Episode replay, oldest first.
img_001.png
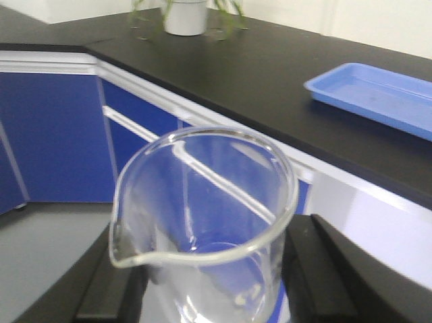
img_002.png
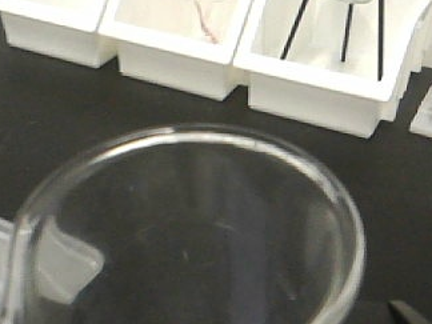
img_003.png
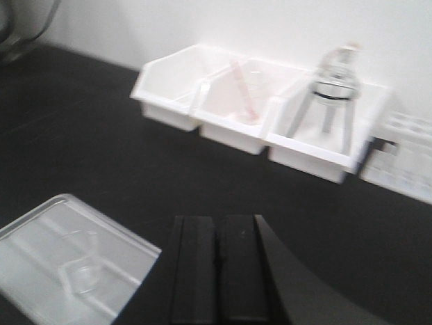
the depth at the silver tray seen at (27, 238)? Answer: The distance between the camera and the silver tray seen at (27, 238) comes out to 47.9 centimetres.
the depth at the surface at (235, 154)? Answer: Along the camera's viewing axis, the surface at (235, 154) is 66.3 centimetres out.
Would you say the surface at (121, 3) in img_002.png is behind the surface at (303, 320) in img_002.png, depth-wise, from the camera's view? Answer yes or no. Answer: Yes.
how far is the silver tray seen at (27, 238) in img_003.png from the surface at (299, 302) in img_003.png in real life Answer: A straight line from the surface at (299, 302) in img_003.png to the silver tray seen at (27, 238) in img_003.png would be 49.8 centimetres long.
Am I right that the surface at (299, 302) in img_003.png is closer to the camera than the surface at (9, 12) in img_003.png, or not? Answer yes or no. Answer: Yes.
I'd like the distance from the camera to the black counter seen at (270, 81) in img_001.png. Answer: Looking through the camera, the black counter seen at (270, 81) in img_001.png is about 84.9 centimetres away.
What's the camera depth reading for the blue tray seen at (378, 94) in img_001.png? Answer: The camera sees the blue tray seen at (378, 94) in img_001.png at a depth of 80.1 centimetres.
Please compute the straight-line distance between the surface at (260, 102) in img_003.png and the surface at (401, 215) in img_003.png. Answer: A string stretched from the surface at (260, 102) in img_003.png to the surface at (401, 215) in img_003.png would measure 35.3 centimetres.
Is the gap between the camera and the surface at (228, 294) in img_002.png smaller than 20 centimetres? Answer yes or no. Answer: Yes.
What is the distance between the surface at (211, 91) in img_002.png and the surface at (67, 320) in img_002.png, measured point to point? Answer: The Euclidean distance from the surface at (211, 91) in img_002.png to the surface at (67, 320) in img_002.png measures 60.1 centimetres.
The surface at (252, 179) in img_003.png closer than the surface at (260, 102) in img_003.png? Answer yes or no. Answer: Yes.
